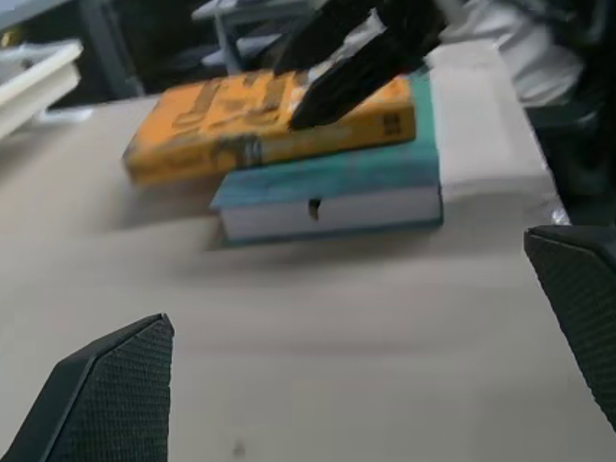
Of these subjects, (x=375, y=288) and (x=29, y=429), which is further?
(x=375, y=288)

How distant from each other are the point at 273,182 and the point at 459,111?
8.48 inches

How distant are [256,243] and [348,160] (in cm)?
8.5

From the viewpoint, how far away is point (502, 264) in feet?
1.068

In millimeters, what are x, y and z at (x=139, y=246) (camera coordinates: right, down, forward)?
(-119, 11, 400)

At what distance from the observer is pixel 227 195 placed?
396 millimetres

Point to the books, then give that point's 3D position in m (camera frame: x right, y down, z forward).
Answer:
(250, 119), at (-0.043, -0.082, 0.425)

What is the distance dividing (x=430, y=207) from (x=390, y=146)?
5.9 cm

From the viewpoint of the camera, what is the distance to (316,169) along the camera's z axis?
0.397 m

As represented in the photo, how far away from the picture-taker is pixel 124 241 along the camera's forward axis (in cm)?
40.5

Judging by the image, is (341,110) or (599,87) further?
(599,87)

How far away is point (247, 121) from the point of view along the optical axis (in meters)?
0.421

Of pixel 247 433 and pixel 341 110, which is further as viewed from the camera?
pixel 341 110

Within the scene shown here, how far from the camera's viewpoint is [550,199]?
368 millimetres

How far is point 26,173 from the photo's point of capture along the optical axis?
55.5cm

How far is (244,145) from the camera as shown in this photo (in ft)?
1.328

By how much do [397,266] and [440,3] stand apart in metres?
0.148

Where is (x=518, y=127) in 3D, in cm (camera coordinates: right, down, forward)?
(16.9, -8.3, 46.7)
